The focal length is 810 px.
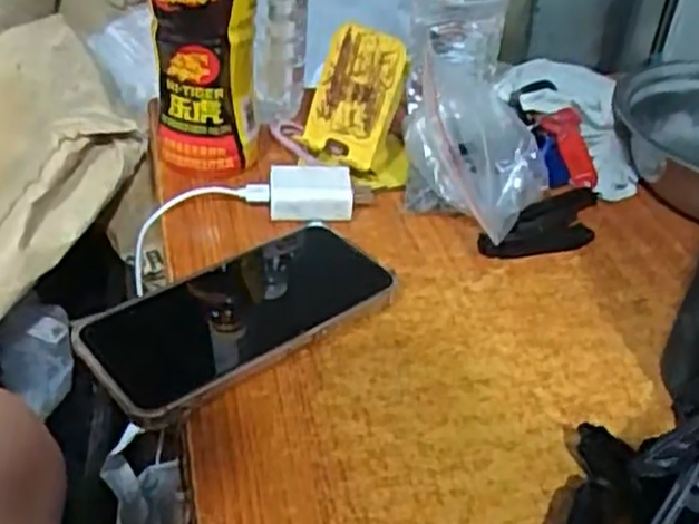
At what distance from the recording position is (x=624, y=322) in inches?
18.35

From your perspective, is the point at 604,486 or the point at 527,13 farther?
the point at 527,13

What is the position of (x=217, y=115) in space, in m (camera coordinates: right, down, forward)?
(-0.086, -0.096, 0.530)

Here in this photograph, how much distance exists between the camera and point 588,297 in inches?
19.02

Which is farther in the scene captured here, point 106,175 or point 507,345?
point 106,175

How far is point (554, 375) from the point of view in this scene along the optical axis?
1.398 ft

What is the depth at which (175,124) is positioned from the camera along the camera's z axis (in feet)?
1.76

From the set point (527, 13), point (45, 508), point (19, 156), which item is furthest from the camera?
point (527, 13)

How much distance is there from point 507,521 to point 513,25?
55.66 inches

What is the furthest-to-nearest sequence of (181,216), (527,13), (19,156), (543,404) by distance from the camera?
(527,13) > (19,156) > (181,216) > (543,404)

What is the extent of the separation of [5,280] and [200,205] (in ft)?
0.69

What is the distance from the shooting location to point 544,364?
433 millimetres

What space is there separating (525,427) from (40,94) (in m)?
0.56

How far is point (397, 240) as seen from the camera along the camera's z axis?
51.1 centimetres

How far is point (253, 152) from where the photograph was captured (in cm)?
57.0

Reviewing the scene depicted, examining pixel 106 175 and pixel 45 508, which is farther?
pixel 106 175

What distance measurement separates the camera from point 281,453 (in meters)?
0.38

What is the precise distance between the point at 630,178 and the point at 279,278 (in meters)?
0.31

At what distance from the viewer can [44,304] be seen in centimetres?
81.7

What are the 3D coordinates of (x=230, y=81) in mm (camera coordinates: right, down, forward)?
(-77, -116, 517)

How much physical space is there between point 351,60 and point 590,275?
212 mm

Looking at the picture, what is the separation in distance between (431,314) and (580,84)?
254 mm

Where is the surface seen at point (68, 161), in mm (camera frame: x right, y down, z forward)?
(-229, -82, 656)
